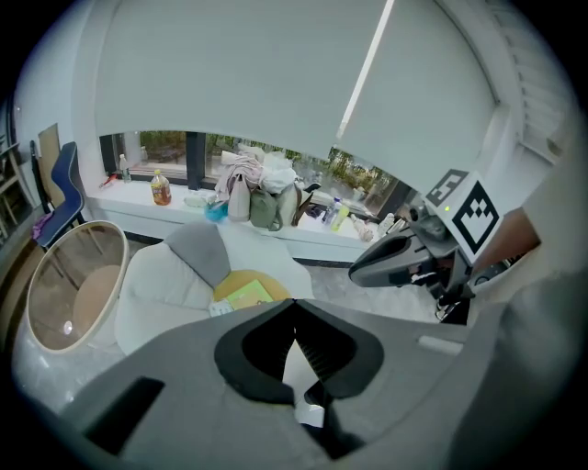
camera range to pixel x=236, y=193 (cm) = 64
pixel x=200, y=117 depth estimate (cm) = 52
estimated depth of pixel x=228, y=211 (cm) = 70
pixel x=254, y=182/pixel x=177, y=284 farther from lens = pixel x=254, y=182
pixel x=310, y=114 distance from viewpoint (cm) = 61
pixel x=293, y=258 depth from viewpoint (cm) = 106
